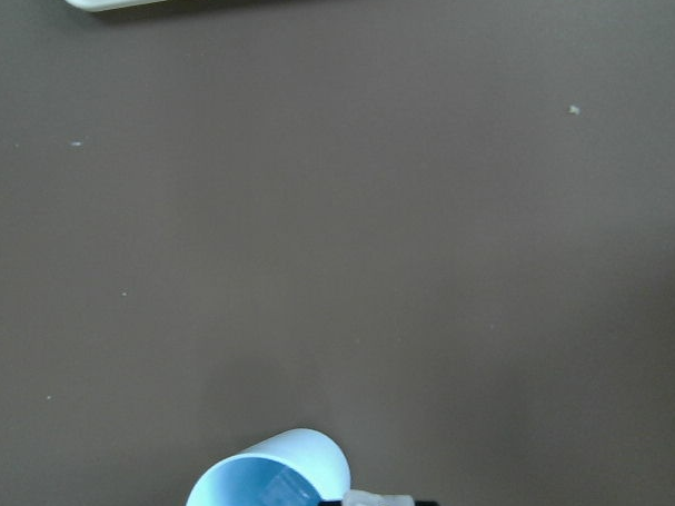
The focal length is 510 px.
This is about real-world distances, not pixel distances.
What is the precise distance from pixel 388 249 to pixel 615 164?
138mm

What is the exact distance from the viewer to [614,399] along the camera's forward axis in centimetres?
28.6

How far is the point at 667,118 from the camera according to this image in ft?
0.949

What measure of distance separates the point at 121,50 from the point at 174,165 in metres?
0.097

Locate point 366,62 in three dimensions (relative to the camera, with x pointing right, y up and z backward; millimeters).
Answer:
(18, 122, -329)

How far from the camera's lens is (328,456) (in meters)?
0.288

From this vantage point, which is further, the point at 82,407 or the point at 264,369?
the point at 82,407

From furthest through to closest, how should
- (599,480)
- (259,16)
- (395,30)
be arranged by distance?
(259,16) > (395,30) > (599,480)

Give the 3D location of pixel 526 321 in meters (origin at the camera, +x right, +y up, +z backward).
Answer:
(0.109, -0.040, -0.299)

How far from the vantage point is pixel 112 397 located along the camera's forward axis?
13.88 inches

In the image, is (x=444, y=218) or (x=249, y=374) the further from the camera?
(x=249, y=374)

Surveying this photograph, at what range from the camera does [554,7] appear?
306mm

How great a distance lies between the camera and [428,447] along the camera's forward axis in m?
0.306

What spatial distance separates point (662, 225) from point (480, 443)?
0.524 ft

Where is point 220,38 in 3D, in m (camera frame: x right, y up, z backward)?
(-0.080, 0.148, -0.352)

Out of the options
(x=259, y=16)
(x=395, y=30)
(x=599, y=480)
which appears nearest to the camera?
(x=599, y=480)

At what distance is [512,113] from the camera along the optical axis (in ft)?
1.010

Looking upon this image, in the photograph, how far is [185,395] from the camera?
0.341 m

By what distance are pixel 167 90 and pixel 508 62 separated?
0.747 ft

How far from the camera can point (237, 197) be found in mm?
342

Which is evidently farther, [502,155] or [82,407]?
[82,407]

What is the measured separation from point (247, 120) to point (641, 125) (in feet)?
0.784

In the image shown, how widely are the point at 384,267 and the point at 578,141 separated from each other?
135 millimetres
